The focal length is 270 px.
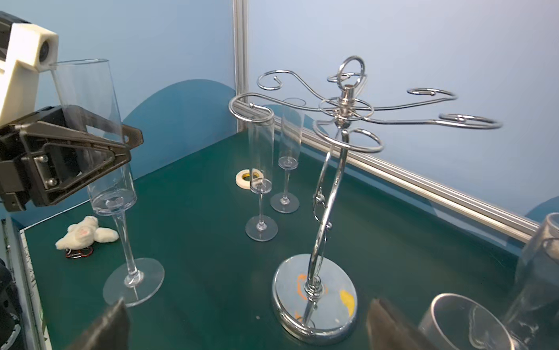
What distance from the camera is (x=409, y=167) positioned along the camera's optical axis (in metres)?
0.686

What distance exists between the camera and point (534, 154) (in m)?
0.537

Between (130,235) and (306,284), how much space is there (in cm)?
38.1

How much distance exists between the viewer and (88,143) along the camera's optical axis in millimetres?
212

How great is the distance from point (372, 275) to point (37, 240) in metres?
0.691

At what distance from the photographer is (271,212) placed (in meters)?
0.644

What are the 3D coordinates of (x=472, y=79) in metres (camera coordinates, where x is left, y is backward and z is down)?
(-0.352, -0.544, -0.168)

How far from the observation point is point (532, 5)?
0.458m

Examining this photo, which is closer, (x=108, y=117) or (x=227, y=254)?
(x=108, y=117)

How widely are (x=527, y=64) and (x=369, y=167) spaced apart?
0.319 m

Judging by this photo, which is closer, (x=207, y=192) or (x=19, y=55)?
(x=19, y=55)

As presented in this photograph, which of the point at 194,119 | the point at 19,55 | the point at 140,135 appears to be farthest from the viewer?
the point at 194,119

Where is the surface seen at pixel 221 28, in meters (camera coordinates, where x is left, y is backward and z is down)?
(0.186, -0.806, -0.434)

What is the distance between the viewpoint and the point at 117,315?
83 millimetres

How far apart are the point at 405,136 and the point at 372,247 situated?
25.5 cm

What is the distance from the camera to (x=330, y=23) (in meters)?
0.665

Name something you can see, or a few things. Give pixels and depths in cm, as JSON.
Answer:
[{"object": "small white plush", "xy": [84, 234], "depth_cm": 48.9}]

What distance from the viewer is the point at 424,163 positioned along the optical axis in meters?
0.661
